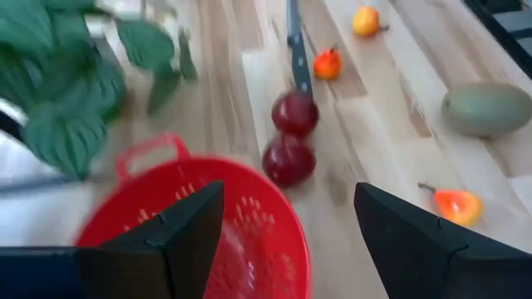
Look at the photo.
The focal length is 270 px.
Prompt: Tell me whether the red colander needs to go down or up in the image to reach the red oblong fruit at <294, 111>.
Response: up

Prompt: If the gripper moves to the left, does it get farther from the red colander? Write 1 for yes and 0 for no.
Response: 0

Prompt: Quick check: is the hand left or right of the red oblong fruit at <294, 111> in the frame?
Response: left

